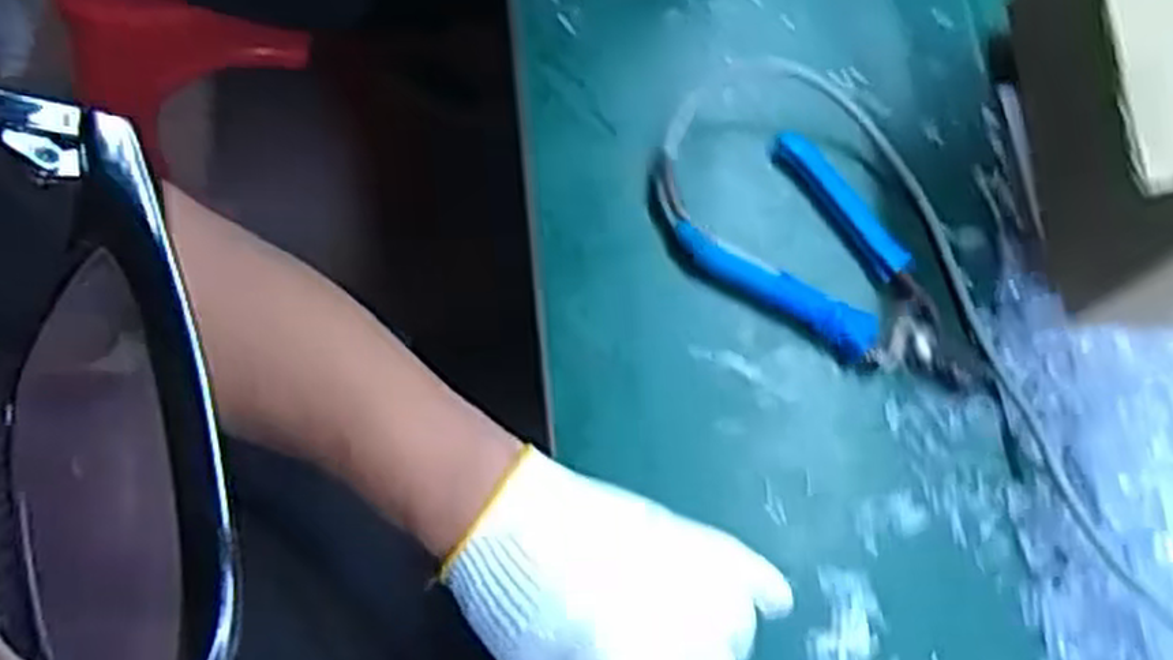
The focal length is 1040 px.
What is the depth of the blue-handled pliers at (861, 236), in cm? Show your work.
Edge pixels: (772, 145), (972, 384)
Actual size across the view: about 17.6 cm
Size in pixels = sqrt((972 - 772)^2 + (384 - 145)^2) = 312 px
Distance = focal length * actual size / size in pixels = 1040 * 17.6 / 312 = 58.7 cm
